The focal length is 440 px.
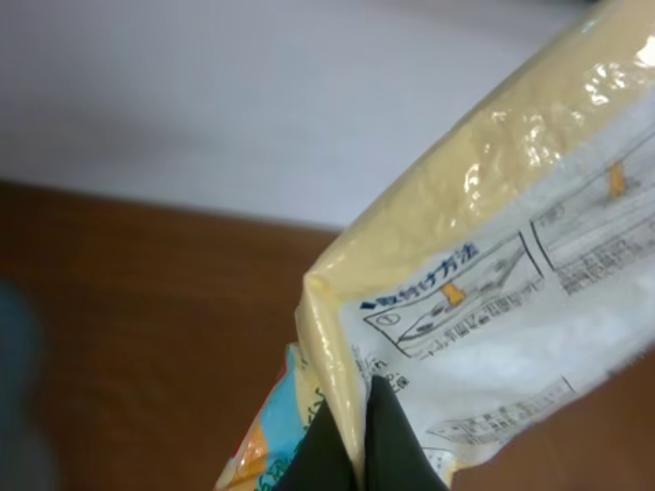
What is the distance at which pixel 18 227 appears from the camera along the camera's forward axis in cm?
65.7

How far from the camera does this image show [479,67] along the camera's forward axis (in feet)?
1.63

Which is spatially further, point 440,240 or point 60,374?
point 60,374

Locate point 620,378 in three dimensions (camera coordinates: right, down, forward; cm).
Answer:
(47.2, 21.5, 67.1)

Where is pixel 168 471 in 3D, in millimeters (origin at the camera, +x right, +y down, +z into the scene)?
(-171, 245, 492)

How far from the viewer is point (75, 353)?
557 mm

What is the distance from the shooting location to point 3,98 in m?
0.59

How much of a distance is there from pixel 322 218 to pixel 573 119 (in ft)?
1.96

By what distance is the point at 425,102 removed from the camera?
21.20 inches

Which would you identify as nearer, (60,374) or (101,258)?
(60,374)

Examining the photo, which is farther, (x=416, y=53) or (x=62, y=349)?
(x=62, y=349)

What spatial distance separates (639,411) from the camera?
63.8 centimetres

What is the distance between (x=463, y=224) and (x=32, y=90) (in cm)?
63.5

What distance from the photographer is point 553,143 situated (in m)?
0.12

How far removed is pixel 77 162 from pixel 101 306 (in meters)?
0.21

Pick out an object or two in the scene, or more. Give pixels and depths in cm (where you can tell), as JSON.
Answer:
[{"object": "brown desk", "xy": [89, 273], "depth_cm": 62.9}, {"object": "white wall", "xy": [199, 94], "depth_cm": 55.8}, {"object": "pale yellow plastic packet", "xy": [554, 259]}]

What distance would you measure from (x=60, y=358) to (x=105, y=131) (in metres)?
0.29

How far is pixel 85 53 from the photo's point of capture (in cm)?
53.0
